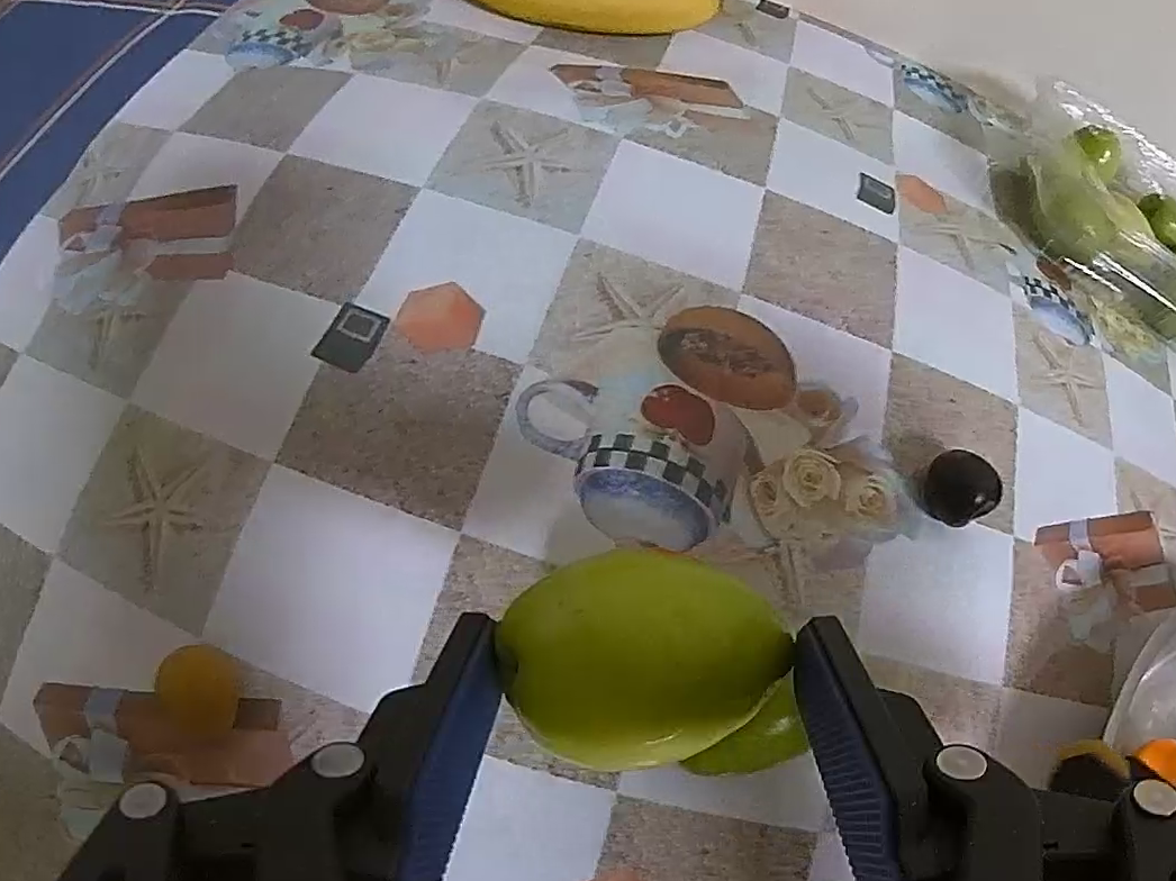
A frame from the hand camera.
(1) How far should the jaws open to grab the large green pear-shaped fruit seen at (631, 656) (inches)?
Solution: Close to 1.7in.
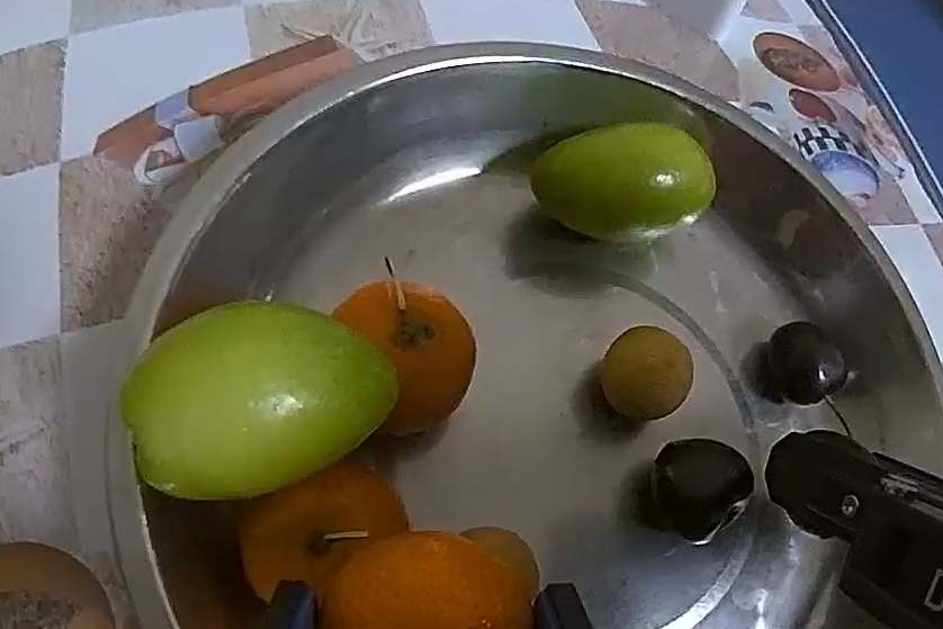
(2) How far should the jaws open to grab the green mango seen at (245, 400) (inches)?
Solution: Close to 1.4in.
